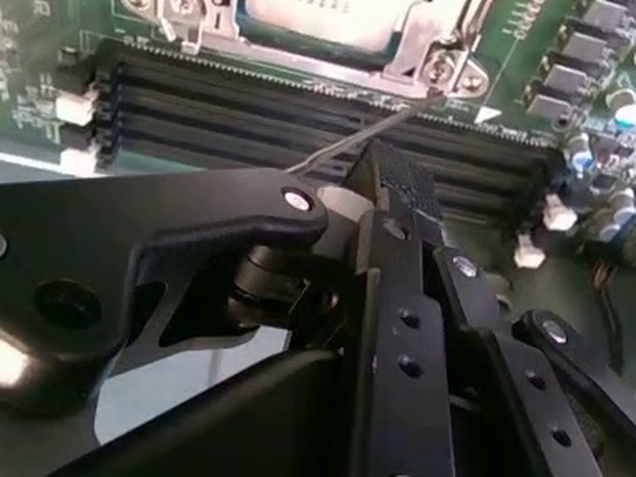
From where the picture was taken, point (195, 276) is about 105 millimeters away.
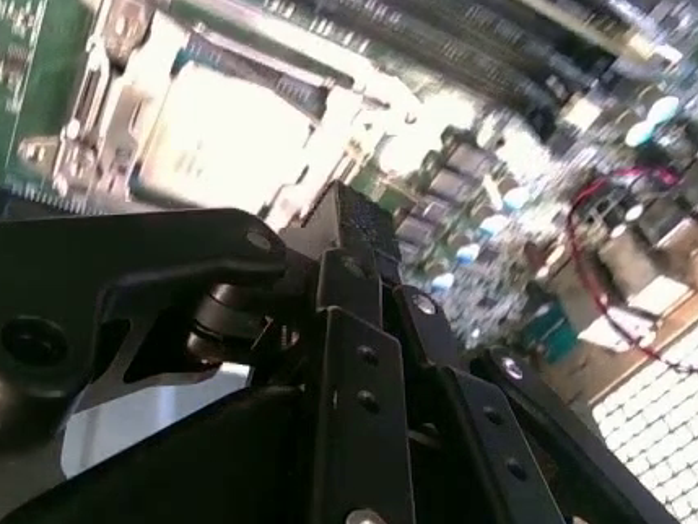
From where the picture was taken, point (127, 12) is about 153 millimeters away.
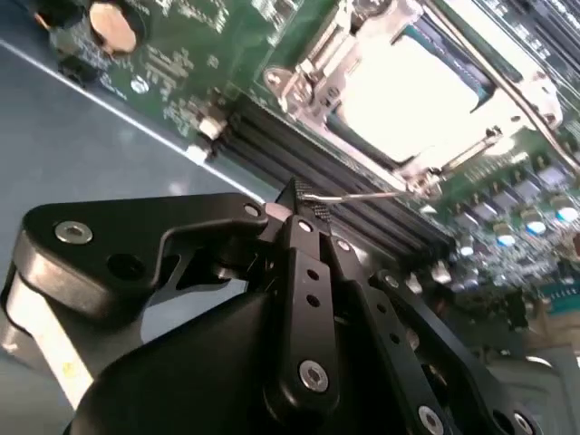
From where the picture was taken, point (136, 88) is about 175 millimeters away.
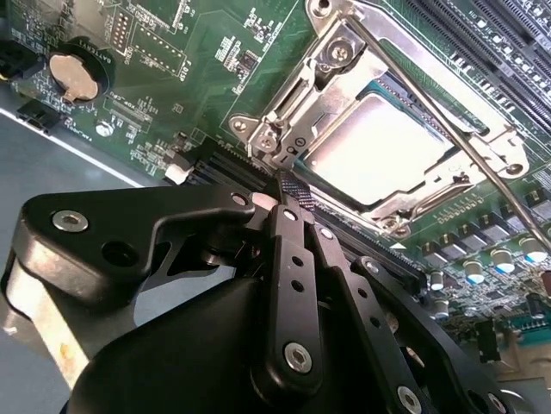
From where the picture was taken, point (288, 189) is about 150 millimeters away.
